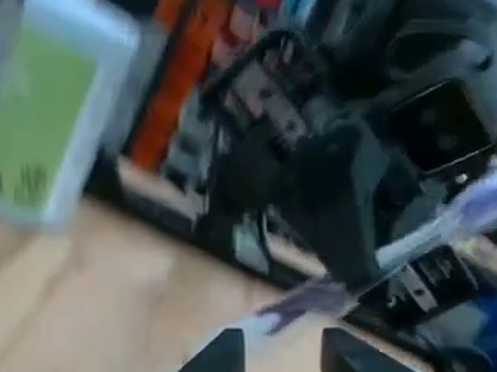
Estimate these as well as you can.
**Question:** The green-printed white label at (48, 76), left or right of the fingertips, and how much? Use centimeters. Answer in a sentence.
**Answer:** The left/right displacement of the green-printed white label relative to the tool tip is 17.0 cm to the left.

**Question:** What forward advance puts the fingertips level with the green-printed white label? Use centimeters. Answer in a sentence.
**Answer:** To be level with the green-printed white label, the gripper must still advance 35.8 cm.

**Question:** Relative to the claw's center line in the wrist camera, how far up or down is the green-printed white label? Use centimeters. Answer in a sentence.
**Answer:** The up/down offset of the green-printed white label from the tool axis, in the gripper's own frame, is 5.5 cm up.

